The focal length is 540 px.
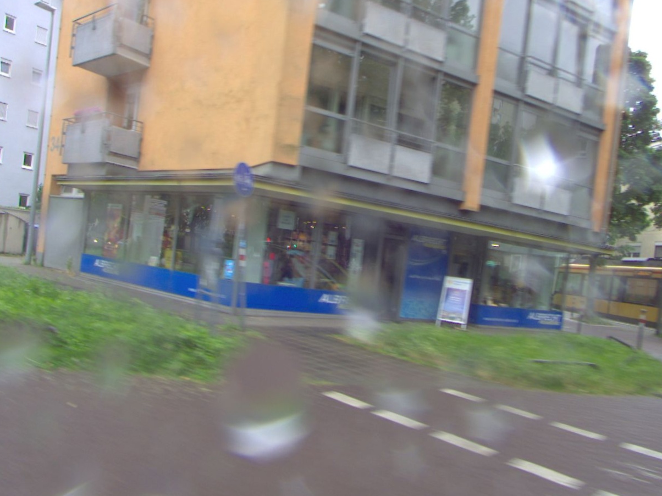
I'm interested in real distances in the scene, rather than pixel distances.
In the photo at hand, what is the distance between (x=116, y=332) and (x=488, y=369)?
17.9 feet

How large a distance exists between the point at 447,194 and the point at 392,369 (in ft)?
20.0

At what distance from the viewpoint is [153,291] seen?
13737 mm

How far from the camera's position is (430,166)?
12.7 metres

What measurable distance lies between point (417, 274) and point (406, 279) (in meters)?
0.39

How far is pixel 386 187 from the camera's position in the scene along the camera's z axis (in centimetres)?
1240

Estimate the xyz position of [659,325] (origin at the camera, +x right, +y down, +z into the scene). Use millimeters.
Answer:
(12420, 2850, 20540)

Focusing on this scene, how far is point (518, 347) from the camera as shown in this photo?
400 inches

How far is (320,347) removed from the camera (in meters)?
9.24

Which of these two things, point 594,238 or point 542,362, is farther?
point 594,238

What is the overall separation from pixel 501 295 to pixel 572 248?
13.6ft

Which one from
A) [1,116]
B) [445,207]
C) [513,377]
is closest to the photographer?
[513,377]

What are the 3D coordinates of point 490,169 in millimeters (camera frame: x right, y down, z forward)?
(4022, -1909, 13852)

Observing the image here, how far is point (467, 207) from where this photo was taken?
1333cm

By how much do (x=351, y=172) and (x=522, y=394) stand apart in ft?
19.2

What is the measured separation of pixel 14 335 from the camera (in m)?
5.94

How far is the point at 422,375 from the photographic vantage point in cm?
832

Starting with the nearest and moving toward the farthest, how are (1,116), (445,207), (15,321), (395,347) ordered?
(15,321)
(395,347)
(445,207)
(1,116)

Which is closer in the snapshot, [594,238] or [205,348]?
[205,348]

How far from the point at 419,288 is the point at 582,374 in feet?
20.0

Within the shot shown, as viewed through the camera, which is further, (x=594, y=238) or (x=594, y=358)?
(x=594, y=238)

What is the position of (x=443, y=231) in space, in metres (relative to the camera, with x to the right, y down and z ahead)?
(3.06, -0.43, 14.82)

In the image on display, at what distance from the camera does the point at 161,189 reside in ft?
42.8
